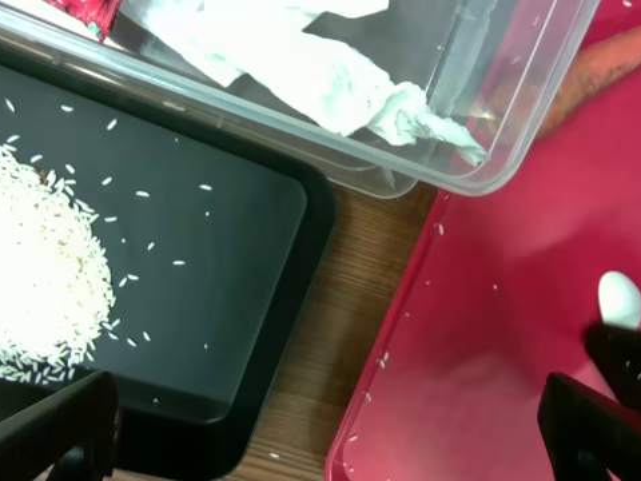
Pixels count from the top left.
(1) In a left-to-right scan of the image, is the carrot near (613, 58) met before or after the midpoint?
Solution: After.
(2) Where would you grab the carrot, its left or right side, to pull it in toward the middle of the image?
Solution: Left.
